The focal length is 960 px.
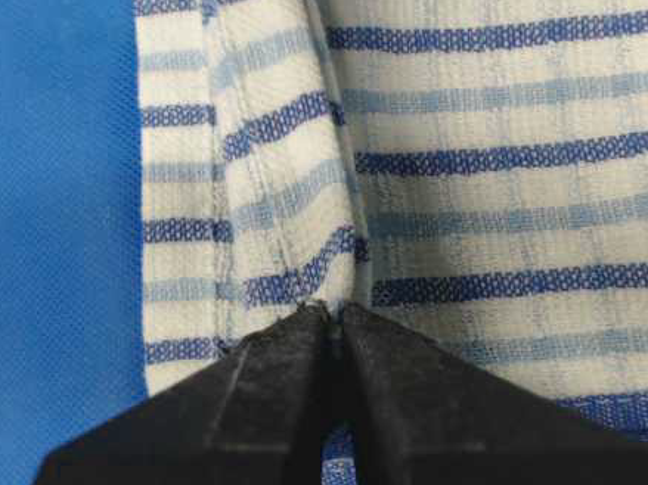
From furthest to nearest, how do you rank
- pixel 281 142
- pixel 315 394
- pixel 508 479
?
pixel 281 142, pixel 315 394, pixel 508 479

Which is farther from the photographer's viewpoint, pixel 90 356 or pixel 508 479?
pixel 90 356

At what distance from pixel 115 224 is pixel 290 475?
134 millimetres

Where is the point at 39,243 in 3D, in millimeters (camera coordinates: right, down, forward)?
(-65, 0, 219)

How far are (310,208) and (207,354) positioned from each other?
4.0 centimetres

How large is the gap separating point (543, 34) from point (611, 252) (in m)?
0.048

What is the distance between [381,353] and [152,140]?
101mm

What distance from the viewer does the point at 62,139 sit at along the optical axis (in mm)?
224

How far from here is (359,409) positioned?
12.5 cm

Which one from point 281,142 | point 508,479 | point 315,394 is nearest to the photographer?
point 508,479

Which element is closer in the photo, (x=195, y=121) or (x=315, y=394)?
(x=315, y=394)

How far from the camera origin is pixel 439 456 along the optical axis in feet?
0.280

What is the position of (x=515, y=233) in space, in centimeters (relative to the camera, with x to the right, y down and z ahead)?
(3.9, -0.2, 19.5)

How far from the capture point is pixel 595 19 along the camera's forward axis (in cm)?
20.2

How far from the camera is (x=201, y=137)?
20.2 centimetres

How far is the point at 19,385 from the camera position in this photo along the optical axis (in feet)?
0.699

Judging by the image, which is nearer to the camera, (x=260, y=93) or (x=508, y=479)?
(x=508, y=479)

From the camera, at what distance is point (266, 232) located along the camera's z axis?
0.178 meters

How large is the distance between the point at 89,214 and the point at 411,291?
7.7 centimetres

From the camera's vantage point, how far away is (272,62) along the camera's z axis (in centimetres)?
18.4

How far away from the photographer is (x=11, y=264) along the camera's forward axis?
0.219 metres

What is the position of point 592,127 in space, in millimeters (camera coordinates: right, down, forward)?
(55, -23, 198)

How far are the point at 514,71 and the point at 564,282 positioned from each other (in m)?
0.045
